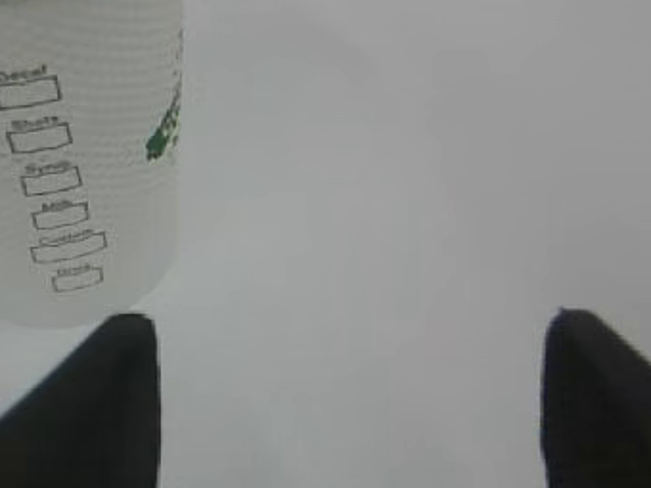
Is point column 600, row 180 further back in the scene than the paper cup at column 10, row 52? Yes
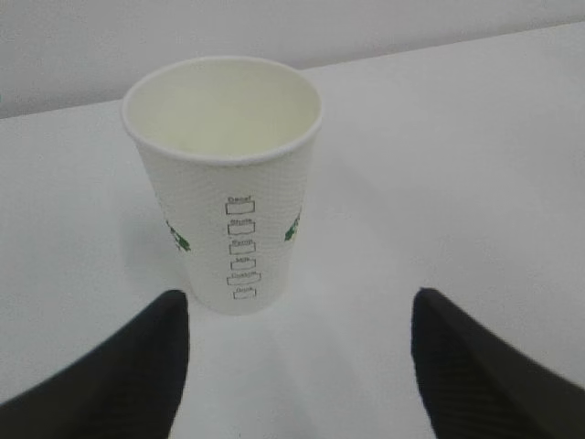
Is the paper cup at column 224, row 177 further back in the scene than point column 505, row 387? Yes
